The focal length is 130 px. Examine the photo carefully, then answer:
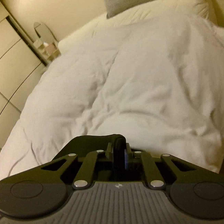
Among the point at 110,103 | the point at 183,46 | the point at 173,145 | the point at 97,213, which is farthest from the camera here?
the point at 110,103

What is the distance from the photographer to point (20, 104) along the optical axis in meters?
1.529

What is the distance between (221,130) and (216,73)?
0.132 meters

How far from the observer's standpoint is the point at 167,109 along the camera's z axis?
0.770 feet

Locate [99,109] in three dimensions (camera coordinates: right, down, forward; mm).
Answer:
(-39, -7, 407)

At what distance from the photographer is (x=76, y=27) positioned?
0.991 m

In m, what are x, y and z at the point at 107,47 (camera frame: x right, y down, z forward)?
(-0.024, -0.286, 0.535)

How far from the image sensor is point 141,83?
0.974 feet

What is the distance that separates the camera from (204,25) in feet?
0.976

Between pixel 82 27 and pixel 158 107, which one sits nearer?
pixel 158 107

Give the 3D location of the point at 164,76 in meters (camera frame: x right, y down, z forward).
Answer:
(0.113, -0.079, 0.260)

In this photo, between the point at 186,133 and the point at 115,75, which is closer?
the point at 186,133

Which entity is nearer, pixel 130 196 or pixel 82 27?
pixel 130 196

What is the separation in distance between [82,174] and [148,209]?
4.0cm

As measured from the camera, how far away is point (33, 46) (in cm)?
144.6

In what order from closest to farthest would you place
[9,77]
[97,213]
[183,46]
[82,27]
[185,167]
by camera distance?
[97,213] → [185,167] → [183,46] → [82,27] → [9,77]

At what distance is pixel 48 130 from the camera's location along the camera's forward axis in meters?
0.439

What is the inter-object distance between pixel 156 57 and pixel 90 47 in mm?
450

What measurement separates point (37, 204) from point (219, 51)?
0.438m

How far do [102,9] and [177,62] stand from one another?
82.8 cm

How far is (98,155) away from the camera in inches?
3.57

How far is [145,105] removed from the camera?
267 mm

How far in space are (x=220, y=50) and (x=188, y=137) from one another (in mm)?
284
